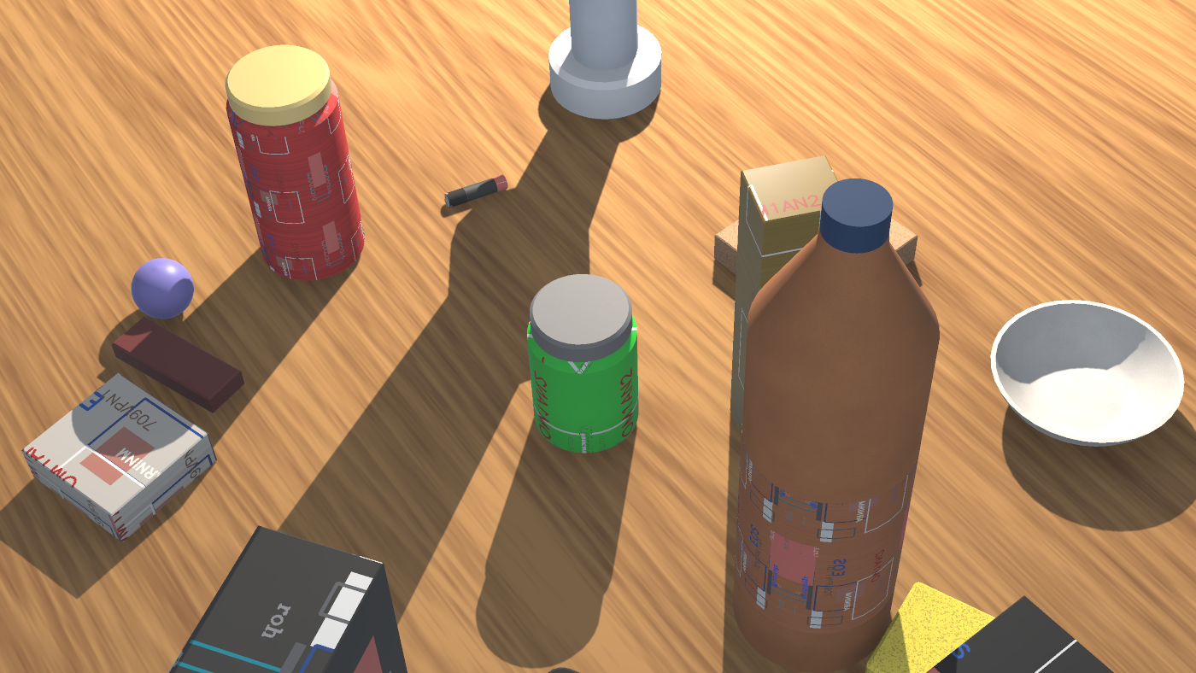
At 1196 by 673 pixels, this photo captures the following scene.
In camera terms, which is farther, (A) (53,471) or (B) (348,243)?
(B) (348,243)

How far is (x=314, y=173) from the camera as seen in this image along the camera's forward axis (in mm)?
1058

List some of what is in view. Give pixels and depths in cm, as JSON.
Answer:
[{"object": "block", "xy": [178, 364], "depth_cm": 106.4}, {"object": "bottle", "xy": [830, 437], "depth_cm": 76.7}]

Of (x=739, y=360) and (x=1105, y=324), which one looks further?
(x=1105, y=324)

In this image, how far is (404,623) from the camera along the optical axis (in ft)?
3.111

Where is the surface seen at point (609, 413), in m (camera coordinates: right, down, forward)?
(0.007, 0.046, 0.996)

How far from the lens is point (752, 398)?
791 mm

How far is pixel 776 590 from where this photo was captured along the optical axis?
873 mm

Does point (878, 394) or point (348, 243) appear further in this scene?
point (348, 243)

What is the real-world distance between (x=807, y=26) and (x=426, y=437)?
0.481 metres

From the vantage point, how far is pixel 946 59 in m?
1.267

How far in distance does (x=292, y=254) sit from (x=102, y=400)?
15.8 centimetres

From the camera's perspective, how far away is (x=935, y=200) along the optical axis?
3.822ft

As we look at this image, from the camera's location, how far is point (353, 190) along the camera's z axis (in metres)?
1.105

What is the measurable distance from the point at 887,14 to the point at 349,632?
751mm

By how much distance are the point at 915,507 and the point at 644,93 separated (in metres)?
0.393

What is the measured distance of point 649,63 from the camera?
3.999ft

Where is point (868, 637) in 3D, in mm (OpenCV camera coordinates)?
(146, 163, 909)
